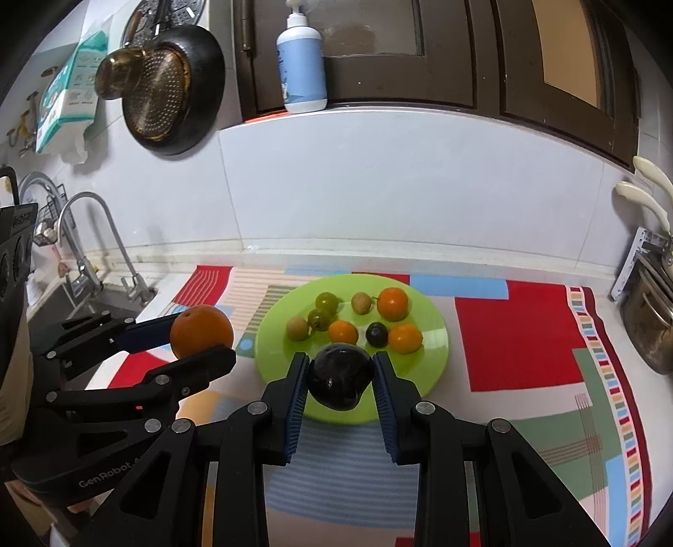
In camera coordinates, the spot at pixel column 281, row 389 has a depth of 0.088 m.
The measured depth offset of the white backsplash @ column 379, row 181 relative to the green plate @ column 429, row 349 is 0.053 m.
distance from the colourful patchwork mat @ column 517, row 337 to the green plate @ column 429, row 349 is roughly 0.136 m
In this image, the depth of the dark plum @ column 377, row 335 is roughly 0.277 m.
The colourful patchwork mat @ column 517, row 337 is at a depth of 0.277 m.
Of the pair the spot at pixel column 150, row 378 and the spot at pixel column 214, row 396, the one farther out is the spot at pixel column 214, row 396.
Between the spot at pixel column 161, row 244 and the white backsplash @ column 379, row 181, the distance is 0.455 m.
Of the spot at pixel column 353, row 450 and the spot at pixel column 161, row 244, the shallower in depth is the spot at pixel column 353, row 450.
